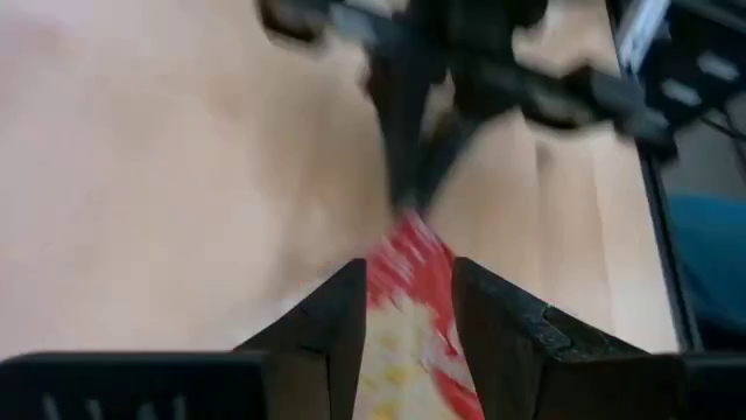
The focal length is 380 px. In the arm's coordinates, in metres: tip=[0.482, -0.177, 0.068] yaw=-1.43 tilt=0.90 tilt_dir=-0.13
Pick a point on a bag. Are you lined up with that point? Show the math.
Bag: pixel (407, 296)
Going straight down, the gripper lands at: (350, 328)
Error right in the picture ≈ 0.022 m
Error up in the picture ≈ 0.013 m
Picture right, in the arm's axes = (cos(yaw), sin(yaw)) = (cos(-1.43), sin(-1.43)) = (0.140, -0.990)
Picture up, in the arm's axes = (-sin(yaw), cos(yaw)) = (0.990, 0.140)
Move = error right × picture right + error up × picture up = 0.022 × (0.140, -0.990) + 0.013 × (0.990, 0.140) = (0.016, -0.020) m
New position = tip + move = (0.482, -0.177) + (0.016, -0.020) = (0.498, -0.197) m
Distance to move = √(0.016² + (-0.020)²) = 0.026 m
Lined up (within 0.02 m)? 0.026 ≥ 0.02, so no
